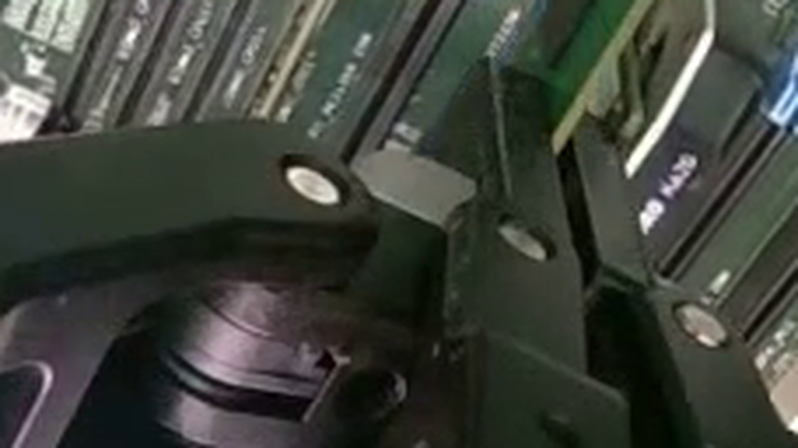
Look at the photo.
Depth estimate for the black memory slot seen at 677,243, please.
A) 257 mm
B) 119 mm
A
